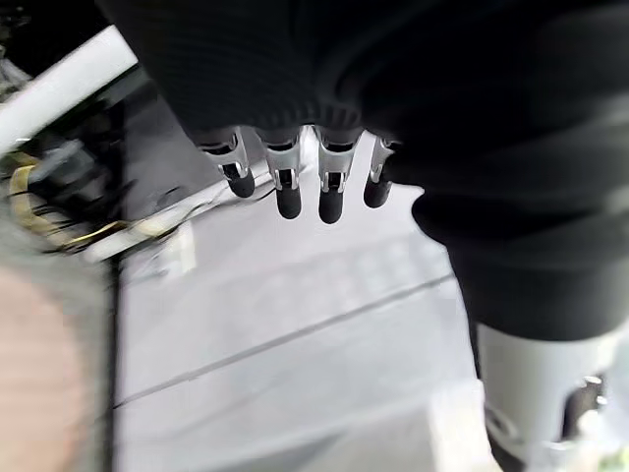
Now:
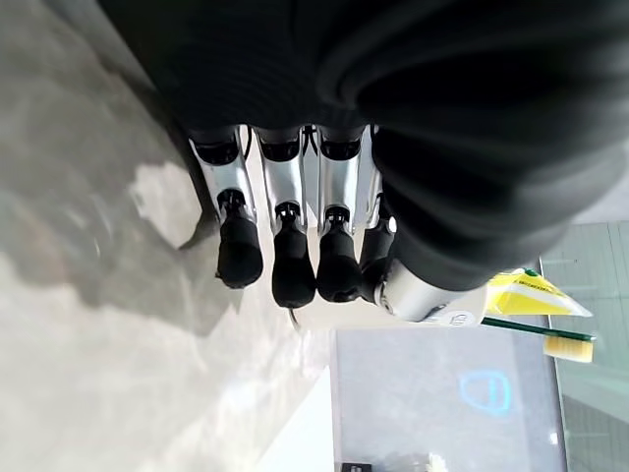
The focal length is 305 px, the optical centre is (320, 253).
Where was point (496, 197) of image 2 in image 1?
on the gripper
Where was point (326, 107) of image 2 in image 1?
on the gripper
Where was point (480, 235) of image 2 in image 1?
on the gripper
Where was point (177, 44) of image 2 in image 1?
on the gripper
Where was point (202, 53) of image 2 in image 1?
on the gripper
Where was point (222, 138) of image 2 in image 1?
on the gripper
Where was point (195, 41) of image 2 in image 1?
on the gripper
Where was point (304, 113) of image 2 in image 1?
on the gripper
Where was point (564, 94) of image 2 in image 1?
on the gripper
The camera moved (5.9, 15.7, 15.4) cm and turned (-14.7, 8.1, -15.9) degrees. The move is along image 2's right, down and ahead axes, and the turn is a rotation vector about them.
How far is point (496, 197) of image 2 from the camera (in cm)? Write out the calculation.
In image 1: it moves with the camera, so can't triangulate
Estimated depth ≈ 5.4 cm
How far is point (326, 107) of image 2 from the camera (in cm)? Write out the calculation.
In image 1: it moves with the camera, so can't triangulate
Estimated depth ≈ 7.5 cm
